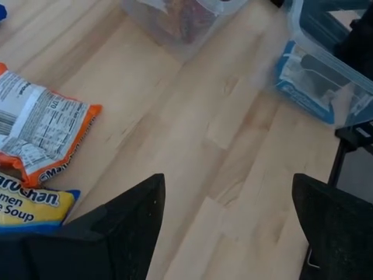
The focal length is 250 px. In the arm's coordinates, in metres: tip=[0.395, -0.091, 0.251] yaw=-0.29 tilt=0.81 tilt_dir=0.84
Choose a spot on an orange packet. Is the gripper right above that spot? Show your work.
Orange packet: pixel (24, 128)
Going straight down, the gripper lands at: (137, 220)
Error right in the picture ≈ -0.139 m
Error up in the picture ≈ 0.092 m
Picture right, in the arm's axes = (cos(yaw), sin(yaw)) = (cos(-0.29), sin(-0.29)) = (0.958, -0.286)
Picture up, in the arm's axes = (-sin(yaw), cos(yaw)) = (0.286, 0.958)
Move = error right × picture right + error up × picture up = -0.139 × (0.958, -0.286) + 0.092 × (0.286, 0.958) = (-0.107, 0.128) m
New position = tip + move = (0.395, -0.091) + (-0.107, 0.128) = (0.288, 0.037) m
Length of the move = √((-0.107)² + 0.128²) = 0.167 m
Lined up (within 0.02 m)? 0.167 ≥ 0.02, so no
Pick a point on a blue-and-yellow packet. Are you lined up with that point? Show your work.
Blue-and-yellow packet: pixel (5, 207)
Going straight down, the gripper lands at: (137, 220)
Error right in the picture ≈ -0.137 m
Error up in the picture ≈ 0.006 m
Picture right, in the arm's axes = (cos(yaw), sin(yaw)) = (cos(-0.29), sin(-0.29)) = (0.958, -0.286)
Picture up, in the arm's axes = (-sin(yaw), cos(yaw)) = (0.286, 0.958)
Move = error right × picture right + error up × picture up = -0.137 × (0.958, -0.286) + 0.006 × (0.286, 0.958) = (-0.130, 0.045) m
New position = tip + move = (0.395, -0.091) + (-0.130, 0.045) = (0.265, -0.046) m
Length of the move = √((-0.130)² + 0.045²) = 0.138 m
Lined up (within 0.02 m)? 0.138 ≥ 0.02, so no
